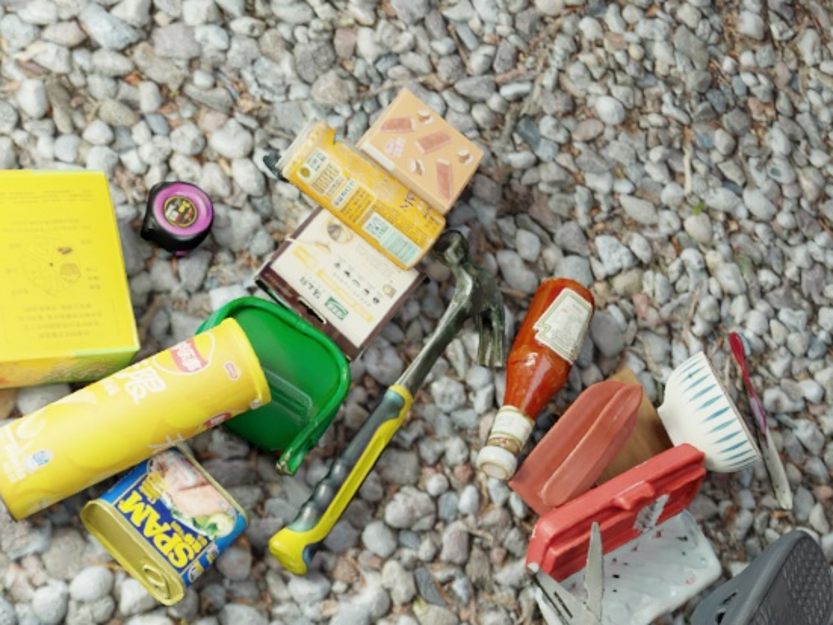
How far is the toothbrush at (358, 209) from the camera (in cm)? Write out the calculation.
Edges: (275, 152), (418, 262)
True size parallel to the image plane ≈ 16.3 cm
Size in the image = sqrt((418 - 275)^2 + (262 - 152)^2) = 180 px
Focal length ≈ 1390 px
Depth = focal length * true size / size in the image = 1390 * 16.3 / 180 = 125.9 cm
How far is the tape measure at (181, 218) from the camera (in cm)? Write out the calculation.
Edges: (142, 217), (214, 217)
True size parallel to the image plane ≈ 6.0 cm
Size in the image = 214 - 142 = 72 px
Depth = focal length * true size / size in the image = 1390 * 6.0 / 72 = 115.8 cm
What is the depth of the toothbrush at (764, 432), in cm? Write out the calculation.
Edges: (732, 331), (787, 510)
True size parallel to the image plane ≈ 18.7 cm
Size in the image = sqrt((787 - 732)^2 + (510 - 331)^2) = 187 px
Depth = focal length * true size / size in the image = 1390 * 18.7 / 187 = 139.0 cm
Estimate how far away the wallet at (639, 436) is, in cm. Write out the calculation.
Edges: (623, 366), (623, 472)
True size parallel to the image plane ≈ 9.9 cm
Size in the image = 472 - 366 = 106 px
Depth = focal length * true size / size in the image = 1390 * 9.9 / 106 = 129.8 cm
